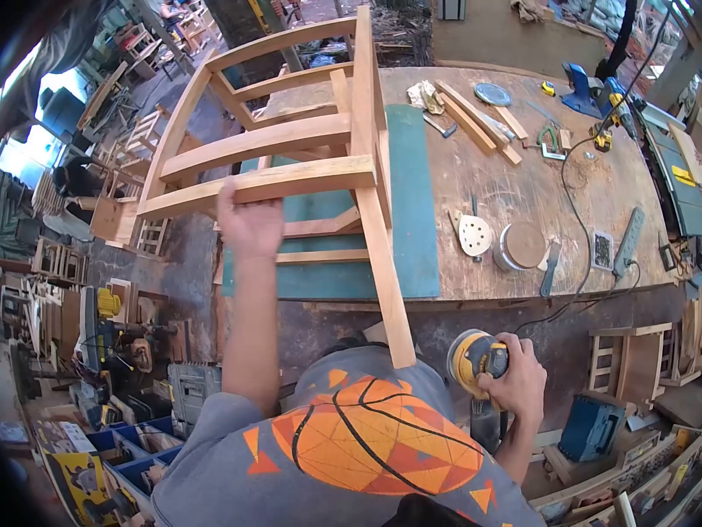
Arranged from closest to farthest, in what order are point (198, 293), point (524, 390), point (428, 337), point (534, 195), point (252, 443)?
point (252, 443) → point (524, 390) → point (534, 195) → point (428, 337) → point (198, 293)

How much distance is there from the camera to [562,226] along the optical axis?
66.9 centimetres

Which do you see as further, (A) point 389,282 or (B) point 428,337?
(B) point 428,337

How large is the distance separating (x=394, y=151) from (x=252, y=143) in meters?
0.548

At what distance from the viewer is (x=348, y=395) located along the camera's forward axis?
338 millimetres

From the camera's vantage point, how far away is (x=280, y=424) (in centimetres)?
22.5

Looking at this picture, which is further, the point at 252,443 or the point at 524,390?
the point at 524,390

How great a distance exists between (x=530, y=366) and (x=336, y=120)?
46.8 centimetres

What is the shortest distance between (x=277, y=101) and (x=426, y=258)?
930 mm

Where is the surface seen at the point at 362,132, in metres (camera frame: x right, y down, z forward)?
(0.012, -0.163, 0.310)

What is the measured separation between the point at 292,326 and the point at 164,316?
4.344 feet

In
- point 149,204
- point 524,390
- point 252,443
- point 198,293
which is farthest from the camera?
point 198,293

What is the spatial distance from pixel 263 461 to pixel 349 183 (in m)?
0.322

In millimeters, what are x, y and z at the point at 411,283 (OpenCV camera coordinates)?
(159, 53, 697)

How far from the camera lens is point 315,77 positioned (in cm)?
53.9

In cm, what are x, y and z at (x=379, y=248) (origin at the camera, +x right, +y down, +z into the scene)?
(3.3, -1.8, 31.3)

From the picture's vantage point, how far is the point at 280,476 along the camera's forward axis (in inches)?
6.15

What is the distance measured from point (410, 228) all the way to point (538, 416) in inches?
22.42

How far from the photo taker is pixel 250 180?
0.325 meters

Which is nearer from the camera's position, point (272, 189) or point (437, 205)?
point (272, 189)

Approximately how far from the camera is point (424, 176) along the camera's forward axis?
75.0 cm

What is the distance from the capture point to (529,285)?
66.7 cm

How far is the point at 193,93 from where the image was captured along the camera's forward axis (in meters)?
0.446
